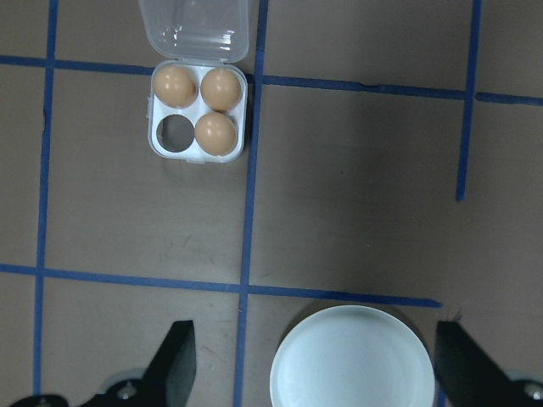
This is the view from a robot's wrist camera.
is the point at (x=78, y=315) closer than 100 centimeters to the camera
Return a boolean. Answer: True
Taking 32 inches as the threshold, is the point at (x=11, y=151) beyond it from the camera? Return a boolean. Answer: False
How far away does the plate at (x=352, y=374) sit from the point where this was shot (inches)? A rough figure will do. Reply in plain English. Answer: From the viewpoint of this photo, the plate at (x=352, y=374) is 17 inches away.
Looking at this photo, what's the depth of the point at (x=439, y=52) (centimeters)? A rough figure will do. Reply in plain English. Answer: The camera sees the point at (x=439, y=52) at a depth of 43 centimeters.
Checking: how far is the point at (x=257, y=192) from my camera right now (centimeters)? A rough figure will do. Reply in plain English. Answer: From the viewpoint of this photo, the point at (x=257, y=192) is 44 centimeters away.
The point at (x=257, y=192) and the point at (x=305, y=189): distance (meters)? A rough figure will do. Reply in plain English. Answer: A straight line from the point at (x=257, y=192) to the point at (x=305, y=189) would be 0.05 meters long.
